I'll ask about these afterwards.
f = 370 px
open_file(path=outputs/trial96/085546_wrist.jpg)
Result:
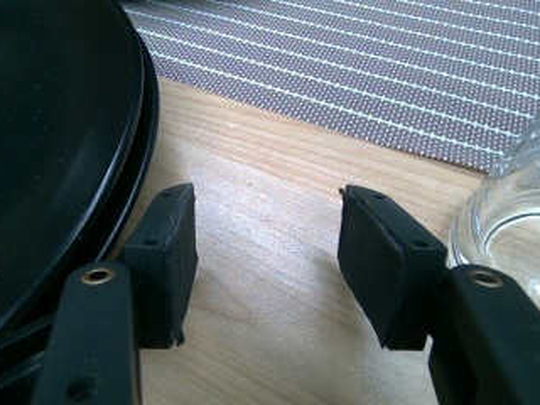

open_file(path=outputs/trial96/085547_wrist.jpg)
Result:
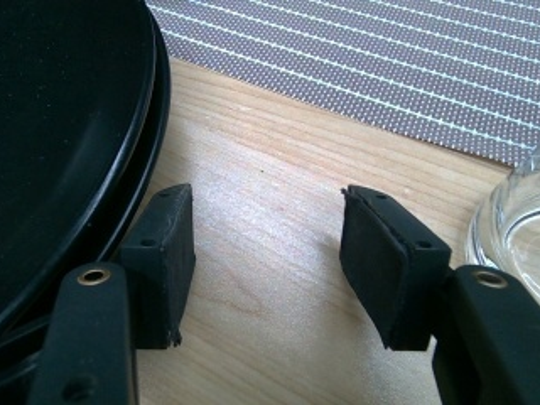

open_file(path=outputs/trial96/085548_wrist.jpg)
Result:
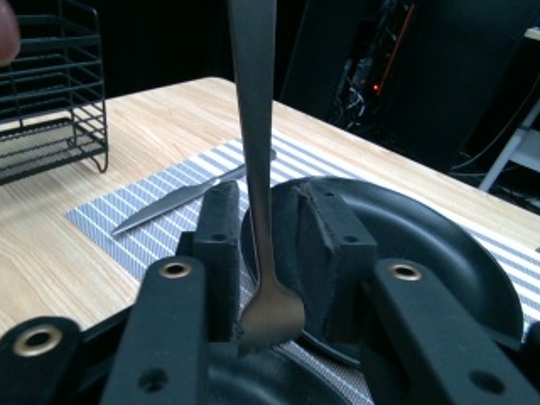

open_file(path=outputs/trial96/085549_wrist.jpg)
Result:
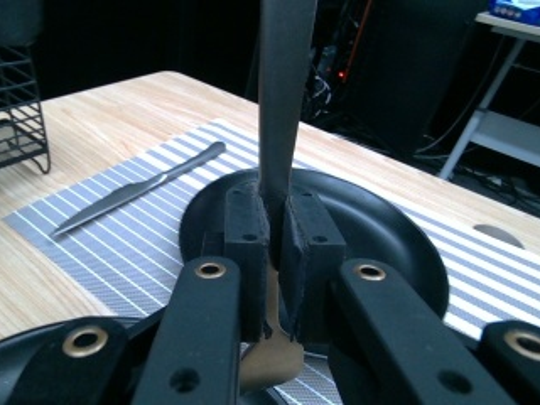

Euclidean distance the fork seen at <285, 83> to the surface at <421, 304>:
5.0 cm
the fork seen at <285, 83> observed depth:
7.8 cm
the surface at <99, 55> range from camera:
118.3 cm
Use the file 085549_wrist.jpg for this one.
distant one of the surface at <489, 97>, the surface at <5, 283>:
The surface at <489, 97>
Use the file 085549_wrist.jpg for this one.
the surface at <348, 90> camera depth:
196.7 cm
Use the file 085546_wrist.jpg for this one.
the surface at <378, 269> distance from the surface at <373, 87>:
10.4 cm
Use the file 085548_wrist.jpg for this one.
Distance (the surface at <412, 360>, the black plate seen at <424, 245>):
30.8 cm
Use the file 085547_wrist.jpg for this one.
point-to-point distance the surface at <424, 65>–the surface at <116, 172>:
13.4 cm
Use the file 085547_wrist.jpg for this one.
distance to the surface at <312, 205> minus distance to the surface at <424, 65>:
-3.6 cm
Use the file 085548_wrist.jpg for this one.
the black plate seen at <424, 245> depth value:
34.1 cm
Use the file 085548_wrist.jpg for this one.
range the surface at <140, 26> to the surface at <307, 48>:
66.5 cm
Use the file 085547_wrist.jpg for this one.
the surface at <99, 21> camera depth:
11.7 cm
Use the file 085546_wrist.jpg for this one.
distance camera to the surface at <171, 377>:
9.6 cm
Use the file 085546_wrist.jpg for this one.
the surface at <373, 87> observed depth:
15.9 cm
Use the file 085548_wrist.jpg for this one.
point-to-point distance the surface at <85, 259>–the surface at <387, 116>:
192.7 cm
